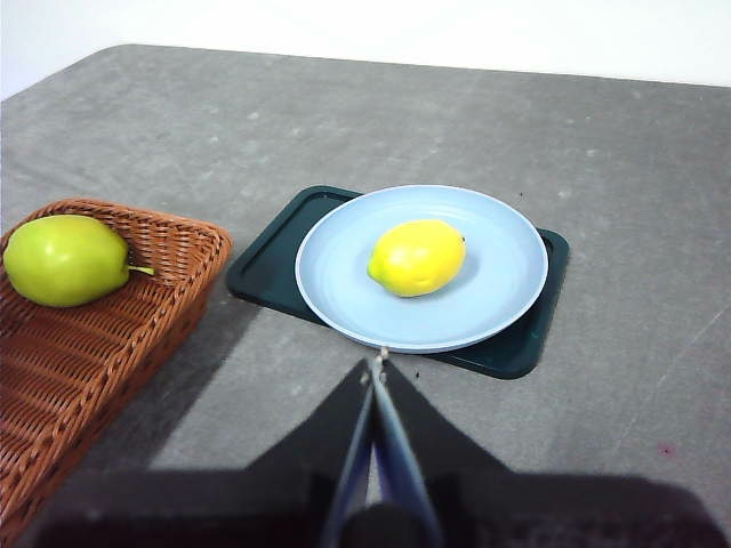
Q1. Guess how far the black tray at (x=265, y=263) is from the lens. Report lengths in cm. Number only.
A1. 46

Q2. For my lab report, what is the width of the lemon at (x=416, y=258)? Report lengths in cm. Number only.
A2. 7

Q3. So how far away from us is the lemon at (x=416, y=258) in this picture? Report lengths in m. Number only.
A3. 0.37

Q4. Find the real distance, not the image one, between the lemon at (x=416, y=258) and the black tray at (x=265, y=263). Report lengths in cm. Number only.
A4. 16

